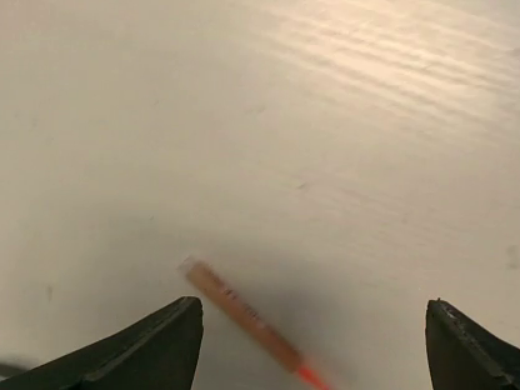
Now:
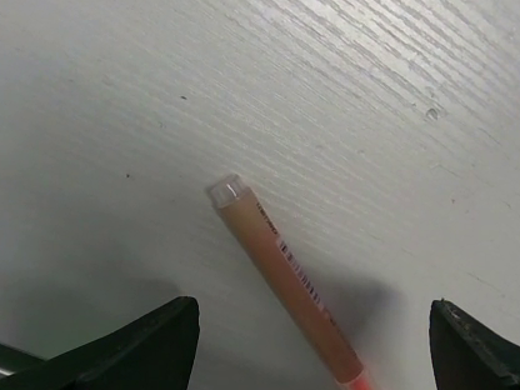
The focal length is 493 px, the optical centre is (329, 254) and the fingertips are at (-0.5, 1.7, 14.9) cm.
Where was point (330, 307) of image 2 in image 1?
[269, 322]
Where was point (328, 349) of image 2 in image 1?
[274, 350]
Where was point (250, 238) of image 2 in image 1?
[207, 290]
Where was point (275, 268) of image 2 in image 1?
[226, 305]
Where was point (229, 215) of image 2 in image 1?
[191, 279]
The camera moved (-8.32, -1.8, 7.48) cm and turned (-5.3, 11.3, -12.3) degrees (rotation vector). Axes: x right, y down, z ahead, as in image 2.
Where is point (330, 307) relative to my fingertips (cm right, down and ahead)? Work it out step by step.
Match in image 1: (269, 322)
Lens distortion: small
With the camera's turn undone = (269, 322) rotated by (5.3, -11.3, 12.3) degrees = (159, 253)
Parallax in x = 159 − 330 = -171 px
Pixels from centre = 159 − 329 = -170 px
Depth = (focal length × move right − pixels from centre × move ahead) ÷ parallax = (493 × (-8.32) − (-170) × 7.48) ÷ (-171) = (-4101.76 − (-1271.6)) ÷ (-171) = -2830.16 ÷ (-171) = 16.6 cm
Right of the camera = (x − centre x) × depth ÷ focal length = (330 − 329) × 16.6 ÷ 493 = 0.0 cm
Down from the camera = (y − centre y) × depth ÷ focal length = (307 − 254) × 16.6 ÷ 493 = 1.8 cm
Offset = (right, down, depth) − fingertips = (0.0, 1.8, 16.6) − (-0.5, 1.7, 14.9) = (0.5, 0.1, 1.7) cm
If I closed now, would that point be between the fingertips? maybe
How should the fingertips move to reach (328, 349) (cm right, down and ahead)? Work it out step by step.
Match in image 1: (274, 350)
Lens distortion: small
With the camera's turn undone = (274, 350) rotated by (5.3, -11.3, 12.3) degrees = (159, 282)
Parallax in x = 159 − 328 = -169 px
Pixels from centre = 159 − 329 = -170 px
Depth = (focal length × move right − pixels from centre × move ahead) ÷ parallax = (493 × (-8.32) − (-170) × 7.48) ÷ (-169) = (-4101.76 − (-1271.6)) ÷ (-169) = -2830.16 ÷ (-169) = 16.7 cm
Right of the camera = (x − centre x) × depth ÷ focal length = (328 − 329) × 16.7 ÷ 493 = 0.0 cm
Down from the camera = (y − centre y) × depth ÷ focal length = (349 − 254) × 16.7 ÷ 493 = 3.2 cm
Offset = (right, down, depth) − fingertips = (0.0, 3.2, 16.7) − (-0.5, 1.7, 14.9) = (0.5, 1.5, 1.8) cm
If I closed now, would that point be between the fingertips? no
